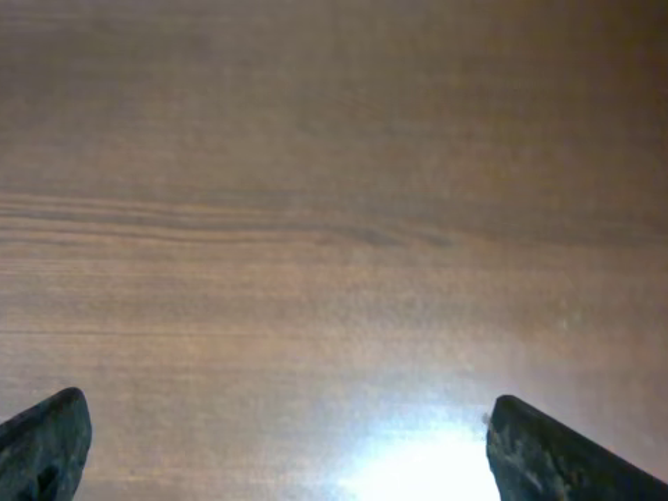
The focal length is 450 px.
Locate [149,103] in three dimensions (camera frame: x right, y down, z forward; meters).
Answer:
(-0.147, -0.117, 0.346)

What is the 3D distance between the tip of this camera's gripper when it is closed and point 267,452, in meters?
0.275

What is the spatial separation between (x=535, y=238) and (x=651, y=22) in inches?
8.76

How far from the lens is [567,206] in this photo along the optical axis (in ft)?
1.284

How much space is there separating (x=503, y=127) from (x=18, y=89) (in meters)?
0.393

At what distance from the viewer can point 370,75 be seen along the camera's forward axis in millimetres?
375

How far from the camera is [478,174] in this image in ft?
1.253

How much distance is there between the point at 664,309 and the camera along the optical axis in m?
0.397

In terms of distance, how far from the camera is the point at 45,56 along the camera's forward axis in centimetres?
33.6

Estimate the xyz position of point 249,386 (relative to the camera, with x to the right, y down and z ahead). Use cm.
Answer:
(-6.5, 10.4, 34.1)

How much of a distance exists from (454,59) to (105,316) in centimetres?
35.1

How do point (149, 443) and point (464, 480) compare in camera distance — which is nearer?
point (149, 443)

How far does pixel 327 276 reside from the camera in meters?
0.356

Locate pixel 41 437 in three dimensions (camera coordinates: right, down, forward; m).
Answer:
(-0.050, 0.032, 0.072)

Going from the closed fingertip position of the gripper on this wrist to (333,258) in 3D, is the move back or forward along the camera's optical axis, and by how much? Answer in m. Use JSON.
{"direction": "forward", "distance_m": 0.264}

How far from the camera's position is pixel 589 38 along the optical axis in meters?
0.408

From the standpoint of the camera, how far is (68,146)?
0.333 m

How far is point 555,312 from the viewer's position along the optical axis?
382mm

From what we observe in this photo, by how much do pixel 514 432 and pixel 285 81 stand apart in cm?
33.3

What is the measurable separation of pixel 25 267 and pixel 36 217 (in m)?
0.039

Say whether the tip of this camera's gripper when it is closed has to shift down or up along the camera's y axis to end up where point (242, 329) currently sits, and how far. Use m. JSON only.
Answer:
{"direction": "down", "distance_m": 0.026}

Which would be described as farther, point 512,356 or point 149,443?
point 512,356

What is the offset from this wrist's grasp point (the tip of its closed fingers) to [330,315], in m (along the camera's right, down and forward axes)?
(0.005, 0.016, 0.260)

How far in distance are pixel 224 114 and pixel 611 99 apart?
0.328 meters
